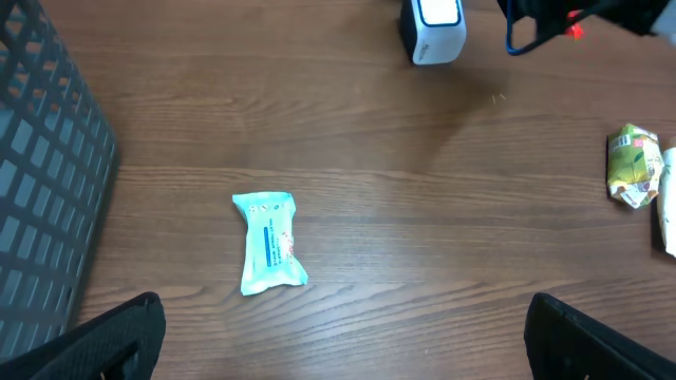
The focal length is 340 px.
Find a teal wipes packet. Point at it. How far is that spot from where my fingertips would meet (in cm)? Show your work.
Where the fingertips would meet: at (335, 312), depth ≈ 9.5 cm
Teal wipes packet: at (273, 268), depth ≈ 39.8 cm
Ahead = object depth − fingertip depth = 39.8 − 9.5 = 30.3 cm
Right of the fingertips ≈ -7.6 cm
Down from the fingertips ≈ 5.6 cm
Straight-line distance = √(ahead² + right² + down²) = √(30.3² + (-7.6)² + 5.6²) = 31.7 cm
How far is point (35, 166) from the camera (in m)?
0.281
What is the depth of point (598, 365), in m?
0.065
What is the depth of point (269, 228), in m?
0.417
